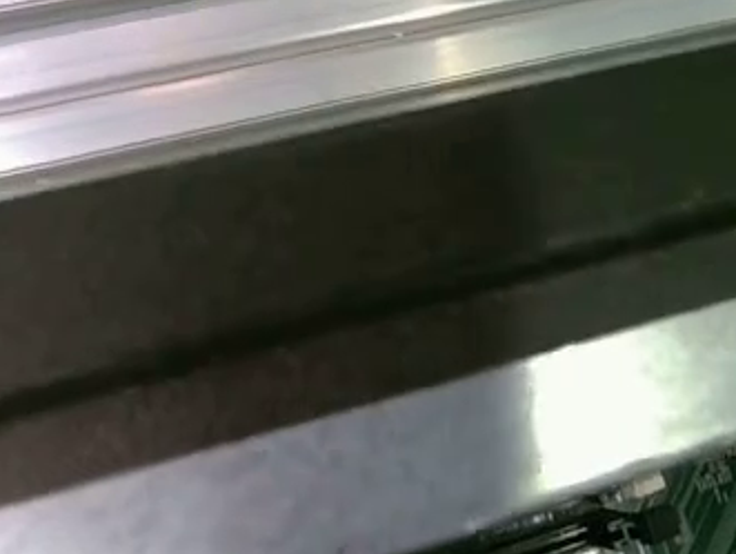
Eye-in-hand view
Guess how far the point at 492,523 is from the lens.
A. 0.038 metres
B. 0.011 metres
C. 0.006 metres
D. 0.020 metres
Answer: A
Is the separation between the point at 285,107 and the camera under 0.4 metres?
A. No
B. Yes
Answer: B
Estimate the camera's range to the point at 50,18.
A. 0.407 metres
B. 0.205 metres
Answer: B
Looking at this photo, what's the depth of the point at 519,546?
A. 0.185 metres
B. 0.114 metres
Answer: A
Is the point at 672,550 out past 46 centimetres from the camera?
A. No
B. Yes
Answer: A
